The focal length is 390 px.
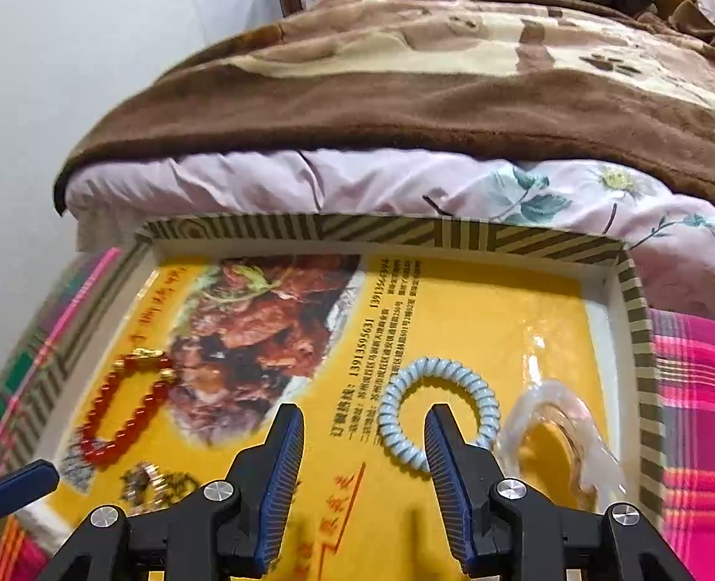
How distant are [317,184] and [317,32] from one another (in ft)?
1.917

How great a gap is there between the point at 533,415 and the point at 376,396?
7.7 centimetres

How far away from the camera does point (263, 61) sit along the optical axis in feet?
2.032

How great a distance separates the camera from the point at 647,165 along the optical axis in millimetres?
348

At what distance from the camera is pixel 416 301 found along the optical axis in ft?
0.696

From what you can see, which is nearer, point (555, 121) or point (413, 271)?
point (413, 271)

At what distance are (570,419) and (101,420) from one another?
0.823ft

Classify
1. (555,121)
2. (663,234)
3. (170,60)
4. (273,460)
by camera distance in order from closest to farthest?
(273,460) → (663,234) → (555,121) → (170,60)

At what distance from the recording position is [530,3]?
1.097 m

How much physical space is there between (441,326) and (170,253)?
8.50 inches

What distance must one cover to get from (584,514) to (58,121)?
1.530m

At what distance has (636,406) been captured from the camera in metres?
0.133

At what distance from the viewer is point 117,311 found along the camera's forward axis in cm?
24.9

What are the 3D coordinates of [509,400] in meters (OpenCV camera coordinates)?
(0.070, 0.050, 0.166)

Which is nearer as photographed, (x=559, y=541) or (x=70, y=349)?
(x=559, y=541)

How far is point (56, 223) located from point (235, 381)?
1314mm

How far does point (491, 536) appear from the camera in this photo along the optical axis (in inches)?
2.58

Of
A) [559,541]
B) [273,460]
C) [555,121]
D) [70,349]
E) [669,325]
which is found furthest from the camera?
[555,121]

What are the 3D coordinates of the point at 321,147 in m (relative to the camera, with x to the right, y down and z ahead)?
(-0.043, -0.173, 0.450)

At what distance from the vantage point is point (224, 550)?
0.062 meters

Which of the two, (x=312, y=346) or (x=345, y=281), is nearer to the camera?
(x=312, y=346)

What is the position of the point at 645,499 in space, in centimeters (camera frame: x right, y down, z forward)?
(11.1, 7.7, 10.3)

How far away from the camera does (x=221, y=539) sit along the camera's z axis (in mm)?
64
